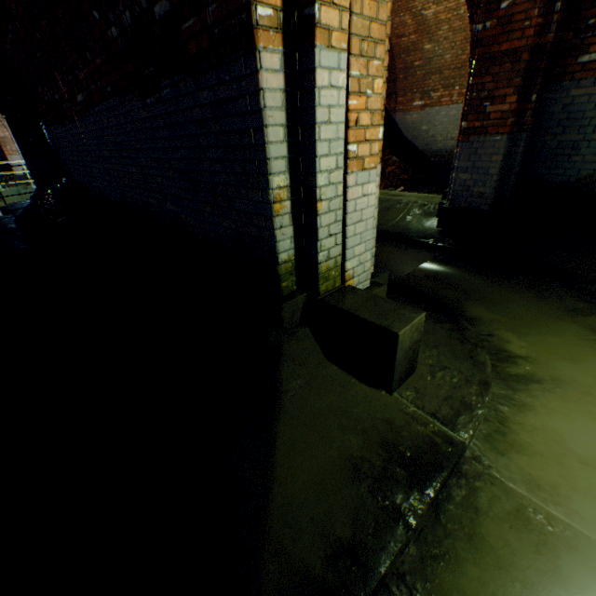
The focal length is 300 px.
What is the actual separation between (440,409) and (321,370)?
86 centimetres

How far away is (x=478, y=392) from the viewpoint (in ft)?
7.16

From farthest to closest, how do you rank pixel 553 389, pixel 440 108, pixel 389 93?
pixel 389 93
pixel 440 108
pixel 553 389

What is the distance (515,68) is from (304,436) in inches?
212

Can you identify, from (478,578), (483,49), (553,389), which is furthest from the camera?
(483,49)

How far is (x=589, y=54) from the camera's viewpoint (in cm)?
391

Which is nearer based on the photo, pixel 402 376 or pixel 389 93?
pixel 402 376

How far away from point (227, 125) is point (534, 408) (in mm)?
3011

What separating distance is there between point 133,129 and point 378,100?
9.30 ft

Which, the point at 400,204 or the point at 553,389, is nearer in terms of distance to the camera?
the point at 553,389

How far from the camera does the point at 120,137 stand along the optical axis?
3824 millimetres

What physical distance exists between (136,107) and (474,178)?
16.0 ft

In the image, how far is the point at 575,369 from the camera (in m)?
2.50

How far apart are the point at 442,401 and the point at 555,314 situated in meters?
2.13

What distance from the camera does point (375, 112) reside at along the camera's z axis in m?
2.08

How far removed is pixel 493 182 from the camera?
469 centimetres

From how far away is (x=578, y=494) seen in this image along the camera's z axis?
1676 mm

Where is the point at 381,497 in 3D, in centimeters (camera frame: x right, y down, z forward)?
(45, 107, 159)

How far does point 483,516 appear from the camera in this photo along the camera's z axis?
1.61 metres

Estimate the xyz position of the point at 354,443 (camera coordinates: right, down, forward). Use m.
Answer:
(0.35, 0.90, 1.85)

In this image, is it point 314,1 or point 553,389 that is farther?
point 553,389

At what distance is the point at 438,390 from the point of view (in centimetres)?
220

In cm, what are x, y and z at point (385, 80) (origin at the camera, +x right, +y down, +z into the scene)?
(66, -165, 227)
